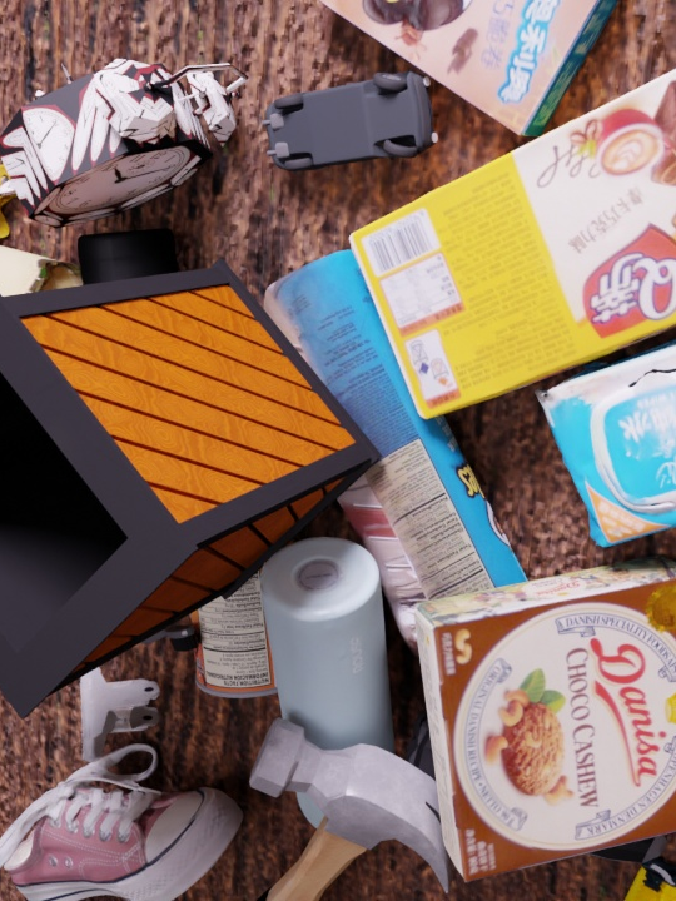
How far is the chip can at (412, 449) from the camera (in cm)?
65.2
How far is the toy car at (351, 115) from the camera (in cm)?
63.6
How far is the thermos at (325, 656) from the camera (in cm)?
67.5
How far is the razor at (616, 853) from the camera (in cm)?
67.2
